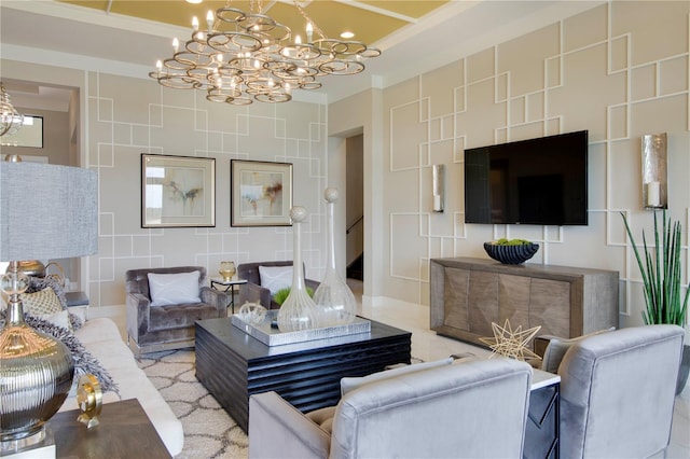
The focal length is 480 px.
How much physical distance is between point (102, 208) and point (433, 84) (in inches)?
168

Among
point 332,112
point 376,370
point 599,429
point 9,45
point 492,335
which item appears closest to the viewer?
point 599,429

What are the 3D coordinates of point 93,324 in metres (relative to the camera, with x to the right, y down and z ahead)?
(-1.85, 0.70, 3.49)

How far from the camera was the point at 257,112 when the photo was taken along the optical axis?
22.4 feet

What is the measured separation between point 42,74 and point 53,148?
3.57m

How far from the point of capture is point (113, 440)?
1360 millimetres

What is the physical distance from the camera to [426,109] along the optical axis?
576 centimetres

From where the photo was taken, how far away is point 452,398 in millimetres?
1406

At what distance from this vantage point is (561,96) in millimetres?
4309

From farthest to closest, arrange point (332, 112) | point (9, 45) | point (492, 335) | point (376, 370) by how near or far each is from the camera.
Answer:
point (332, 112) > point (9, 45) > point (492, 335) > point (376, 370)

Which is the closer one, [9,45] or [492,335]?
[492,335]

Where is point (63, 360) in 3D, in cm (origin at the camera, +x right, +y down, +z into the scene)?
(-72, 33, 121)

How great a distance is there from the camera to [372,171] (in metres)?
6.50

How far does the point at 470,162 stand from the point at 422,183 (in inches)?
34.5

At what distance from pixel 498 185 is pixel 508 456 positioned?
11.8ft

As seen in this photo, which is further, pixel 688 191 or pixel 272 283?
pixel 272 283

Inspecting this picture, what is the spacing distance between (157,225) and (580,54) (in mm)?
5093

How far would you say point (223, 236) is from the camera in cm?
659

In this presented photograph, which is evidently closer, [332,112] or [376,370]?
[376,370]

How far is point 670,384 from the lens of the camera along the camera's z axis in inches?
85.7

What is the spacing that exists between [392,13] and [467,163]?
5.66 ft

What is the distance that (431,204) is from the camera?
5.73m

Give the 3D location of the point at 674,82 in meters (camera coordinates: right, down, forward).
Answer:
(2.43, -1.09, 3.51)
